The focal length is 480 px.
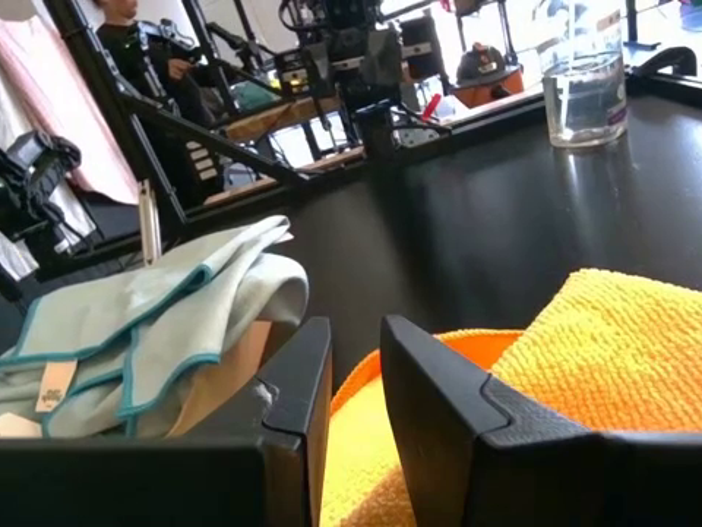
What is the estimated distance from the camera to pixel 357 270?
490 mm

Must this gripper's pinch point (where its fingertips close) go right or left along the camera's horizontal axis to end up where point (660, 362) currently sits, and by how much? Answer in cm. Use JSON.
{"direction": "right", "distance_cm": 6.6}

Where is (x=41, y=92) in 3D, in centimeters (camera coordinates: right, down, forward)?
(-207.6, -114.4, 304.2)

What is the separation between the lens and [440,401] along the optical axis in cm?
7.2

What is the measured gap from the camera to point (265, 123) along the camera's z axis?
1.75 metres

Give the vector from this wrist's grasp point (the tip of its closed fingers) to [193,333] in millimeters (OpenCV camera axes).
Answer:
(-98, 23, 171)

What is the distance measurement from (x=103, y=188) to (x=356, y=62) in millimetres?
3333

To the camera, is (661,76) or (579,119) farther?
(661,76)

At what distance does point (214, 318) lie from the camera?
28.3 cm

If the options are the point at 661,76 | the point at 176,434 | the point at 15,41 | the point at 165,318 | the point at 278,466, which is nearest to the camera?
the point at 278,466

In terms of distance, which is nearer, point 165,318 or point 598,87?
point 165,318

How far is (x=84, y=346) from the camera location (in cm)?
34.0

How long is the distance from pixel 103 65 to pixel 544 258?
63.5 cm

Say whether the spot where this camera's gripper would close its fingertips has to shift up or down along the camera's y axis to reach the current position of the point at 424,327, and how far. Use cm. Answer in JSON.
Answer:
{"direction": "down", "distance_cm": 3.1}

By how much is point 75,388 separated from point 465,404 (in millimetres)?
323

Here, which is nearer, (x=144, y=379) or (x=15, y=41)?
(x=144, y=379)

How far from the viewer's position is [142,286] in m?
0.39

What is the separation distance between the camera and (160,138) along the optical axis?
76.4 centimetres

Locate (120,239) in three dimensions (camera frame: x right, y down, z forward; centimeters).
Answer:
(-42.3, -4.4, 84.8)

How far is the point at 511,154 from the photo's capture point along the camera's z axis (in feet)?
2.07

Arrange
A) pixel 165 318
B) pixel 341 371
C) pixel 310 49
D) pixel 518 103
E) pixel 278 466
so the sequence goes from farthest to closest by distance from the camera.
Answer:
pixel 518 103 > pixel 310 49 > pixel 341 371 > pixel 165 318 > pixel 278 466

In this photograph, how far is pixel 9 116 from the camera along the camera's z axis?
2.88m

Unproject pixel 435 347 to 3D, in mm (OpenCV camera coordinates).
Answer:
(15, 15, 88)

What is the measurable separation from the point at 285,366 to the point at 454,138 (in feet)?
2.26

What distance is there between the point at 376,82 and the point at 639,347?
43.1 cm

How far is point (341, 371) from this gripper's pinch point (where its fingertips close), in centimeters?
25.7

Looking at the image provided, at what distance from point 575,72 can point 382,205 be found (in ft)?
0.85
